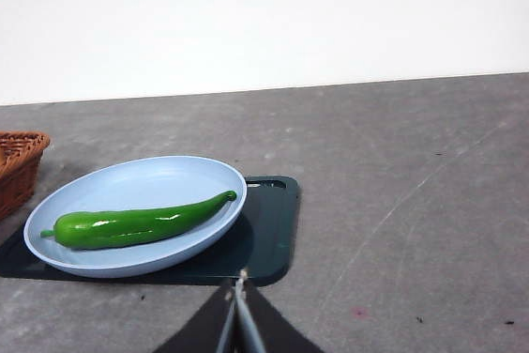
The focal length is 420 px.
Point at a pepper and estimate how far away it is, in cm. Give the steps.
Location: (109, 228)
Edge pixels: (138, 210), (142, 242)
Span in pixels = √((142 − 138)² + (242 − 210)²) = 32 px
True span ≈ 2.8 cm
Depth = focal length × true span ÷ span in pixels = 420 × 2.8 ÷ 32 = 36.8 cm
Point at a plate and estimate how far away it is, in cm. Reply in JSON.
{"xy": [152, 182], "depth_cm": 46.0}
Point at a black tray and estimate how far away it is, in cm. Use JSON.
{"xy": [257, 243], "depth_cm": 35.9}
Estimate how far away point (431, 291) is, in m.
0.29
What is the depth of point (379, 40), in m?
0.68
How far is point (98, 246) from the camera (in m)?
0.36
